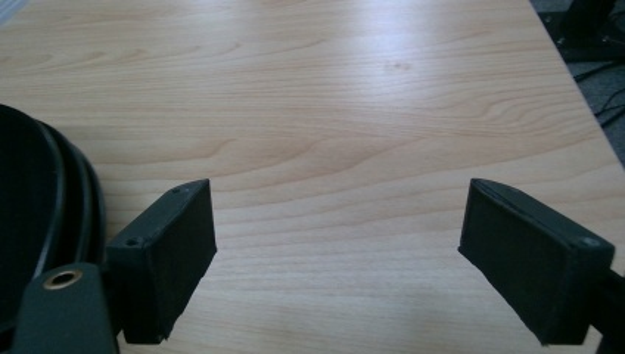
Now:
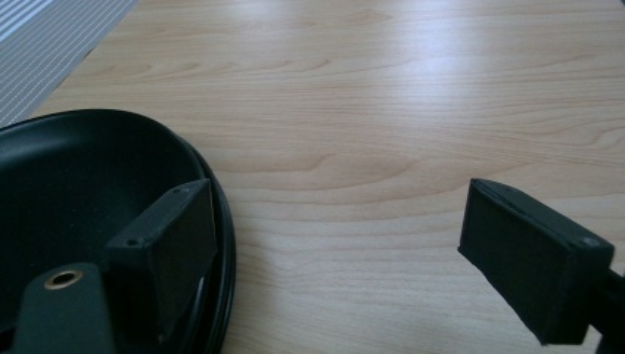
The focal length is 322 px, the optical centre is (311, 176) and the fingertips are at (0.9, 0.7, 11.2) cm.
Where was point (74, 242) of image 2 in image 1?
out of view
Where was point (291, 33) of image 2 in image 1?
[203, 17]
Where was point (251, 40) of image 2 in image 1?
[162, 26]
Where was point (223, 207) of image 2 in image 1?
[100, 201]
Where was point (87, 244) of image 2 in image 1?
out of view
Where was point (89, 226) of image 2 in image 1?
out of view
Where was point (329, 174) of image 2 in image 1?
[228, 160]
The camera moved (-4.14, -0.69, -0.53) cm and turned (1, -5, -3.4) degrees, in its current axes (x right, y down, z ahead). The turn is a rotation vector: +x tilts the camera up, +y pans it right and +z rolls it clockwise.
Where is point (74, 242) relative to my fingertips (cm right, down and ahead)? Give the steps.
Same point in image 1: out of view, so can't triangulate
Depth: about 17.4 cm
Right of the camera: about -13.0 cm
Down from the camera: about 3.6 cm
From the fingertips = (right, down, depth) - fingertips = (-13.0, 3.6, 17.4) - (0.9, 0.7, 11.2) = (-13.9, 2.9, 6.2) cm
Between the fingers? no
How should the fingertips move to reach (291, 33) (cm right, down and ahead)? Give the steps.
Same point in image 1: (203, 17)
Lens distortion: small
Without the rotation = (203, 17) rotated by (-1, 5, 3.4) degrees = (243, 22)
Disparity in x = 243 - 291 = -48 px
Pixels from centre = 243 - 311 = -68 px
Depth = (focal length * move right - pixels from centre * move ahead) / disparity = (322 * (-4.14) - (-68) * (-0.53)) / (-48) = (-1333.08 - 36.04) / (-48) = -1369.12 / (-48) = 28.5 cm
Right of the camera: about -1.9 cm
Down from the camera: about -12.8 cm
From the fingertips = (right, down, depth) - fingertips = (-1.9, -12.8, 28.5) - (0.9, 0.7, 11.2) = (-2.8, -13.5, 17.3) cm
Between the fingers? no
